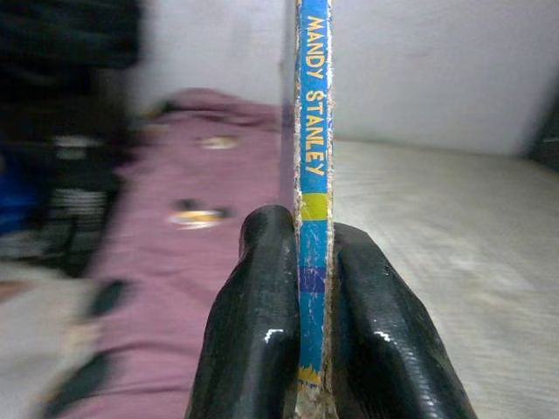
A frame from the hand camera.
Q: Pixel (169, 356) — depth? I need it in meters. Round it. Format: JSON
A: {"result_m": 0.48}
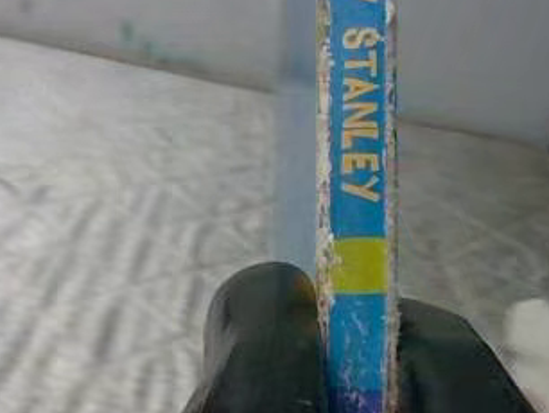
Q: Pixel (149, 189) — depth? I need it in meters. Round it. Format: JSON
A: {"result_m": 0.96}
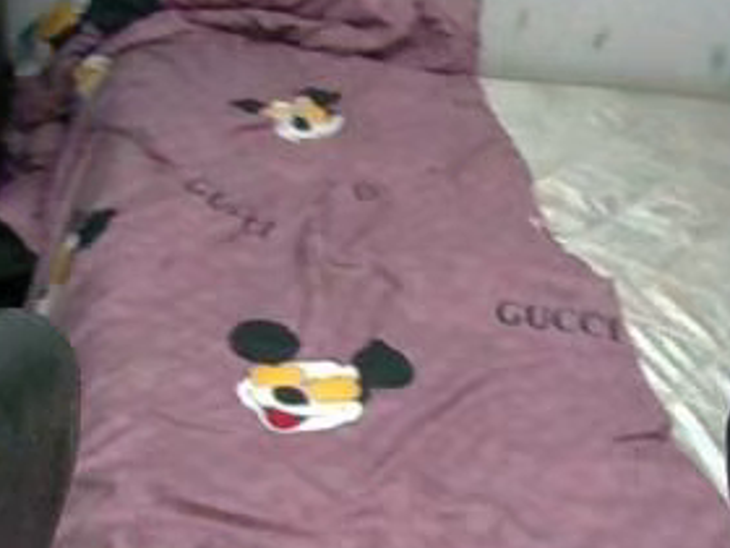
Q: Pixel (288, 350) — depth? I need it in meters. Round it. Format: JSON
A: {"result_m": 0.79}
